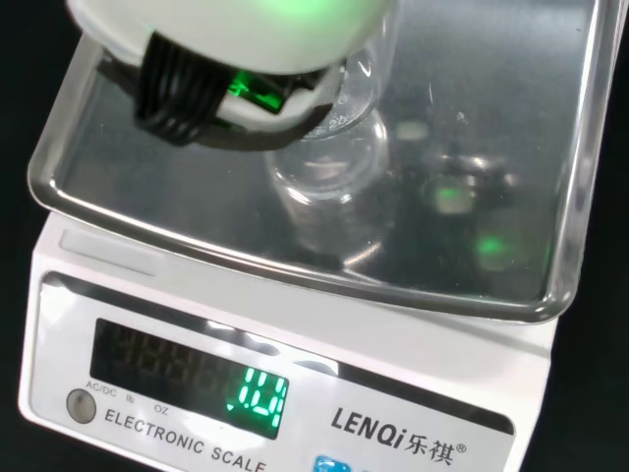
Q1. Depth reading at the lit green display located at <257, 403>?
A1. The depth is 219 mm.

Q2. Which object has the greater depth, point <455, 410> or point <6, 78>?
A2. Point <6, 78> is the more distant one.

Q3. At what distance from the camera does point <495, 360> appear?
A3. Its depth is about 199 mm.

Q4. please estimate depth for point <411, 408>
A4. The camera is 205 mm from point <411, 408>.

